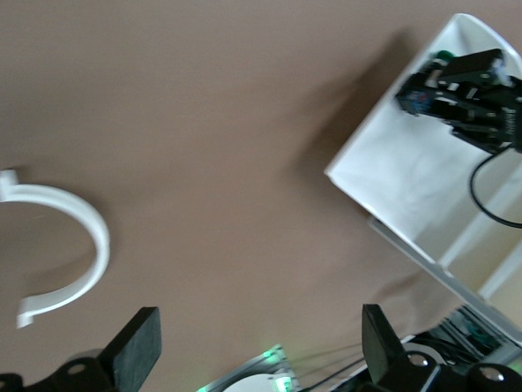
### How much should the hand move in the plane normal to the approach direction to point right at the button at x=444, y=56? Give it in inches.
7.9 inches right, 7.6 inches up.

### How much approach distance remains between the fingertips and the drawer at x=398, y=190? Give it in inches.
About 12.9 inches.

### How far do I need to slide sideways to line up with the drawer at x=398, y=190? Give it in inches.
6.7 inches right.

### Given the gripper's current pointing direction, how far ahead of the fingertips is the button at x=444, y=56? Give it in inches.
About 10.2 inches.

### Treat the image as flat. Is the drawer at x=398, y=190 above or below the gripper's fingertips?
Above.

